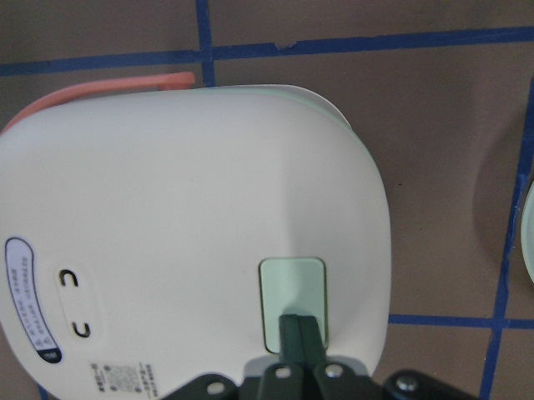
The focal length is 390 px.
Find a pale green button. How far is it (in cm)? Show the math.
Position in the image: (292, 282)
Edges: (262, 306), (325, 303)
Size in the image = √((325 − 262)² + (306 − 303)²) = 63 px
Real size ≈ 2.5 cm
Distance from the camera = focal length × real size / size in the image = 390 × 2.5 / 63 = 15.5 cm
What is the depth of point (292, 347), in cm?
13.1
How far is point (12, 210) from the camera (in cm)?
15.1
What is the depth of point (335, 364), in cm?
11.5
